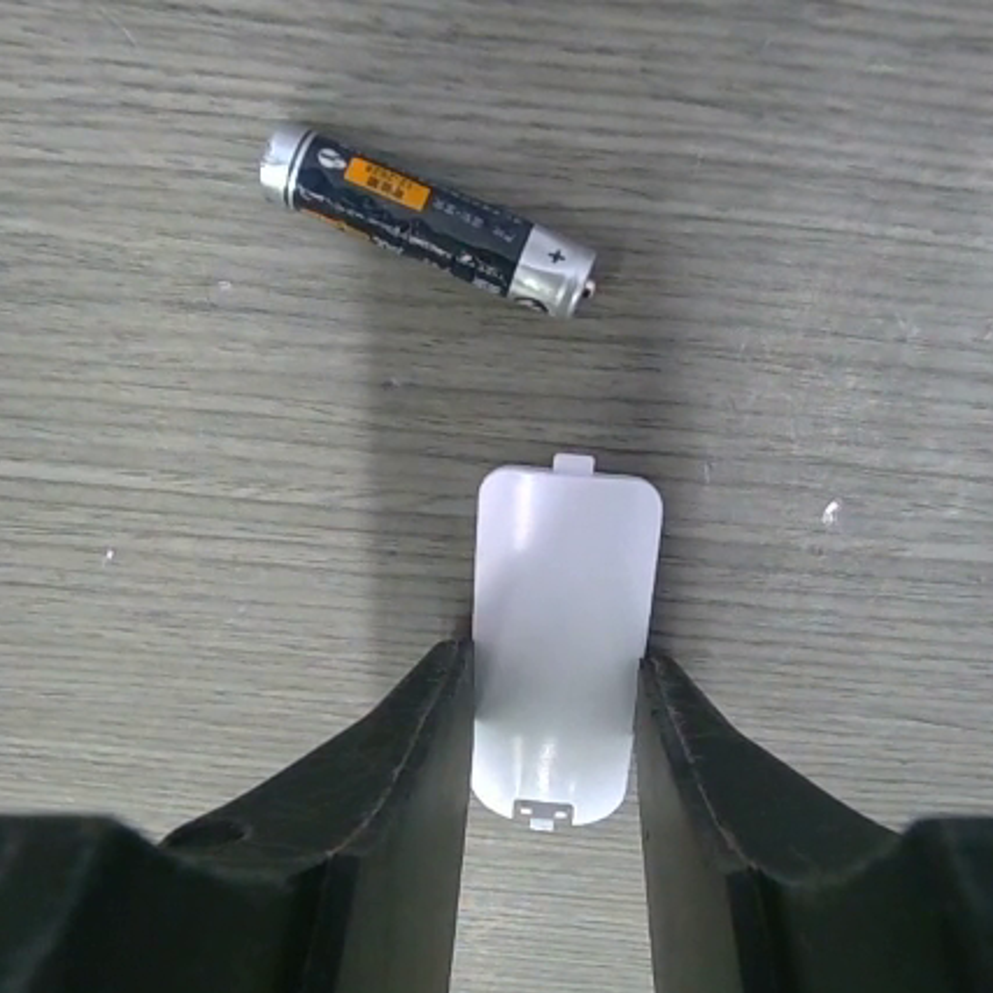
Seen from the camera, the dark battery lies at a depth of 11.2 cm.
Tip to tip, the dark battery measures about 4.3 cm.
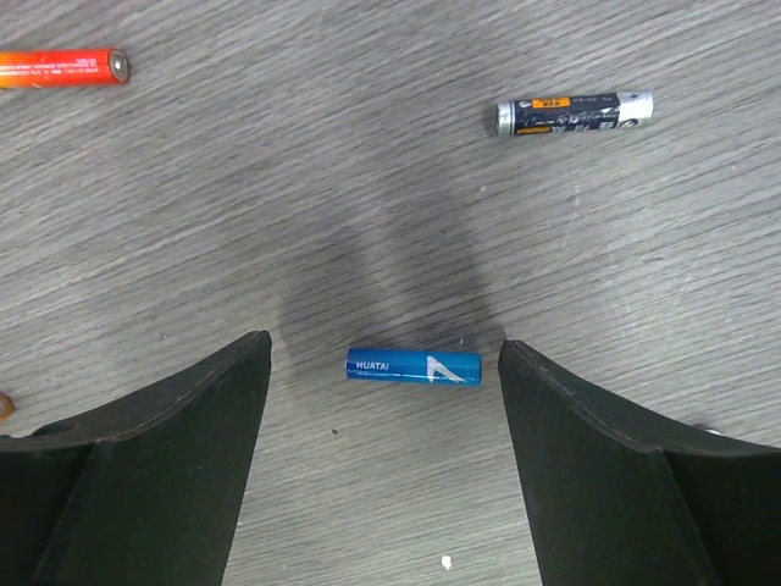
Seen from the camera, the dark battery @ column 574, row 114 lies at a depth of 13.1 cm.
Tip to tip, the blue battery @ column 413, row 366 measures about 4.3 cm.
